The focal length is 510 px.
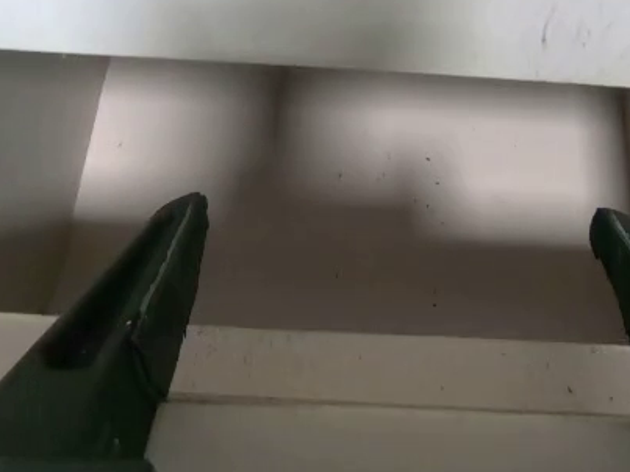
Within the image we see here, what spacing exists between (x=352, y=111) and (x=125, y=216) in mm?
146

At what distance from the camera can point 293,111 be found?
317mm

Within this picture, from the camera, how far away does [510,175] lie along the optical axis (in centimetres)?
29.8

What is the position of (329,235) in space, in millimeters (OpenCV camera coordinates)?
(9, 0, 298)

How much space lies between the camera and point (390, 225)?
0.972 feet

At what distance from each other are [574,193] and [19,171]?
0.981ft

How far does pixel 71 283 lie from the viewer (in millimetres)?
287

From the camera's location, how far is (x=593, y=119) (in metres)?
0.30

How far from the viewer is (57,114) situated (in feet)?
0.94

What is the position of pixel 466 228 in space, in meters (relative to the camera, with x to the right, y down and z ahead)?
(0.089, -0.004, 0.293)

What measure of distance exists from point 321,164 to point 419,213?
66mm

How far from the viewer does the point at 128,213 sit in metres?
0.30

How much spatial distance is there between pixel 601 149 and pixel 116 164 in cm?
29.3

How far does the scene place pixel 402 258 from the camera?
291 mm

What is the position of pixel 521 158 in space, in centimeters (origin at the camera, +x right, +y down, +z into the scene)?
(12.5, -4.7, 30.0)

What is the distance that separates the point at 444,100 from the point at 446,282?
0.372 feet

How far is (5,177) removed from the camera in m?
0.25
